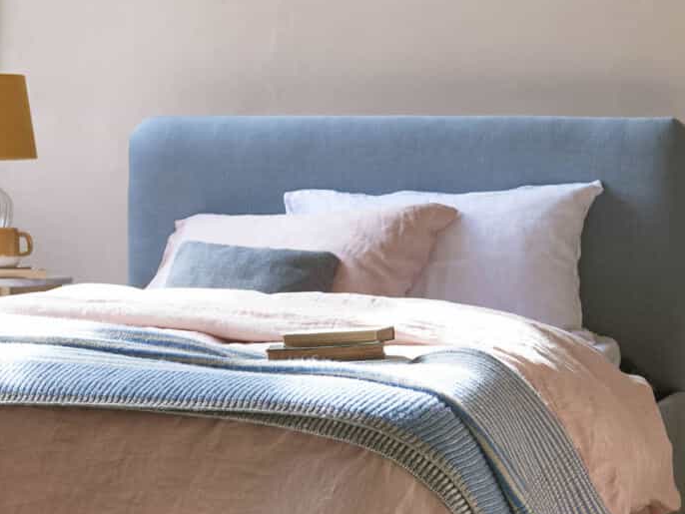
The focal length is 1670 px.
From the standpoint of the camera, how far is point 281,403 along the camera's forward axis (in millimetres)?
2735

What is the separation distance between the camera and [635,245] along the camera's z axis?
4475 mm

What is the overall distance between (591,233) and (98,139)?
5.33 ft

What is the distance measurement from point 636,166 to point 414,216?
2.06ft

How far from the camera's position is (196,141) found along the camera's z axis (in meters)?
4.88

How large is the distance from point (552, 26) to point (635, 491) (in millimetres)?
1714

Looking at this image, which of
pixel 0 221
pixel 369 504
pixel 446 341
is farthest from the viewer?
pixel 0 221

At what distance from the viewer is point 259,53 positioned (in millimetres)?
5048

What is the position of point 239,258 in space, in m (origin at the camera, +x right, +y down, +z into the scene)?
(-0.26, 0.01, 4.19)

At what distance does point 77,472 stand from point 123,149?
8.17 ft

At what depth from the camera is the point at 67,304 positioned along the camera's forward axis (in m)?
3.61

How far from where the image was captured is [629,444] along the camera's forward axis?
3.55 metres

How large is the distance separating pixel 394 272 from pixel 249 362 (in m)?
1.31

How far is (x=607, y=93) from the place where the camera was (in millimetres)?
4747

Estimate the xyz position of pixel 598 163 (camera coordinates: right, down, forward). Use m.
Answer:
(0.69, -0.25, 4.52)

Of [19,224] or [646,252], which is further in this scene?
[19,224]

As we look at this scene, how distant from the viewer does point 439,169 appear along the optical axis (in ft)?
15.2

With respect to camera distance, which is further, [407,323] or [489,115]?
[489,115]

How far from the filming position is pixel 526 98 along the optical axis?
4812mm

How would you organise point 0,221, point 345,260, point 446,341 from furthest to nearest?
point 0,221 → point 345,260 → point 446,341

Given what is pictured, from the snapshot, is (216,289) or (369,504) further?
(216,289)

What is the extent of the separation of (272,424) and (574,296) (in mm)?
1777

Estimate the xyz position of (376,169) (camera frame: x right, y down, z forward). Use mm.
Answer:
(97, -248, 4706)
